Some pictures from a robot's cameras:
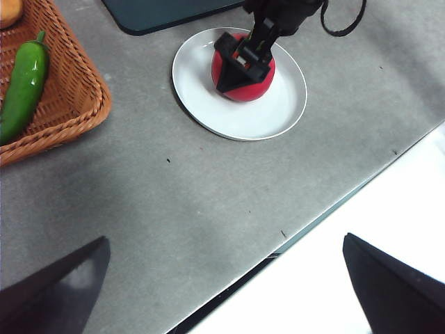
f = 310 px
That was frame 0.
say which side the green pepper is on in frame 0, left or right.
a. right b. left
b.
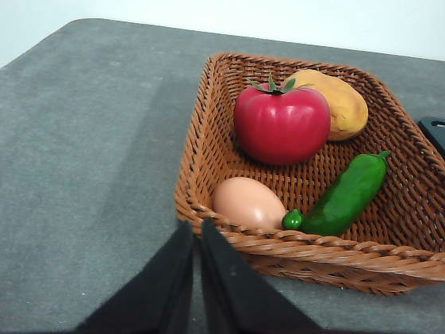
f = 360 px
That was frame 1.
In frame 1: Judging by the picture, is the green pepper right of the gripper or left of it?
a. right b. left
a.
